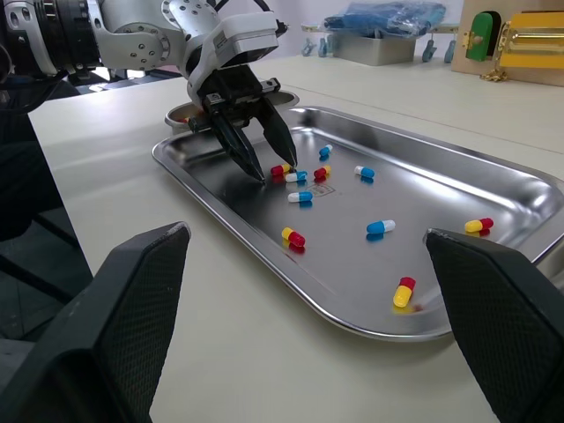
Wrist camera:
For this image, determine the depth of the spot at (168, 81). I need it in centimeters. It's roughly 73 centimeters from the lens.
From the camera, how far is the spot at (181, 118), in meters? 0.44 meters or so.
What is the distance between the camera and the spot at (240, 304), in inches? Roughly 8 inches.
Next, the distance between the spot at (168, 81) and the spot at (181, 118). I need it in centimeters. About 35 centimeters, straight-line.
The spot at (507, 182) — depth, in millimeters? The camera is 257 millimeters from the spot at (507, 182).
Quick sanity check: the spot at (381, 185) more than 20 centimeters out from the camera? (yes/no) Yes
